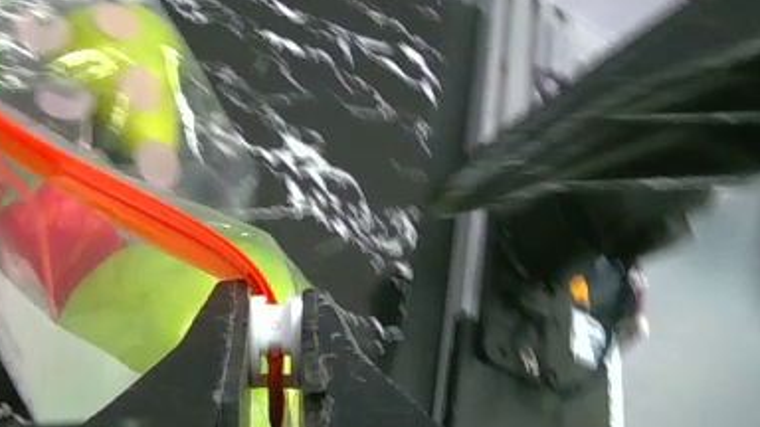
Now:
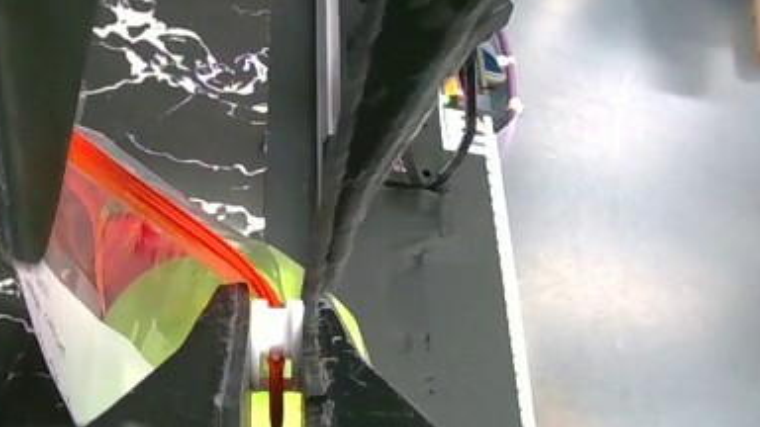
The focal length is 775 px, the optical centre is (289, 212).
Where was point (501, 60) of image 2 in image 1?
[635, 276]
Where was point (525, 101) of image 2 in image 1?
[650, 324]
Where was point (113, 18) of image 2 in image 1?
[280, 143]
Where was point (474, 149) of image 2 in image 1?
[601, 364]
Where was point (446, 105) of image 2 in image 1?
[577, 306]
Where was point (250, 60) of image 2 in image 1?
[399, 215]
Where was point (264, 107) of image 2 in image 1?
[406, 268]
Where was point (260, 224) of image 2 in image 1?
hidden
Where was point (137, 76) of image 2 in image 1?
[293, 205]
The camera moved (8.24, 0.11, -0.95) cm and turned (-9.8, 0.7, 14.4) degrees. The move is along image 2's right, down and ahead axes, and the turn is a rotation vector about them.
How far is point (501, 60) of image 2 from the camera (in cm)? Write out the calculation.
Match in image 1: (635, 276)
Lens distortion: small
Corrected for the turn = (635, 276) rotated by (9.8, -0.7, -14.4) degrees = (616, 57)
Disparity in x = 616 - 501 = 115 px
Pixels from centre = 616 - 289 = 327 px
Depth = (focal length * move right - pixels from centre * move ahead) / disparity = (775 * 8.24 - 327 * (-0.95)) / 115 = (6386 - (-310.65)) / 115 = 6696.65 / 115 = 58.2 cm
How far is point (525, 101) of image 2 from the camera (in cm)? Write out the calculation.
Match in image 1: (650, 324)
Lens distortion: small
Corrected for the turn = (650, 324) rotated by (9.8, -0.7, -14.4) degrees = (638, 100)
Disparity in x = 638 - 525 = 113 px
Pixels from centre = 638 - 289 = 349 px
Depth = (focal length * move right - pixels from centre * move ahead) / disparity = (775 * 8.24 - 349 * (-0.95)) / 113 = (6386 - (-331.55)) / 113 = 6717.55 / 113 = 59.4 cm
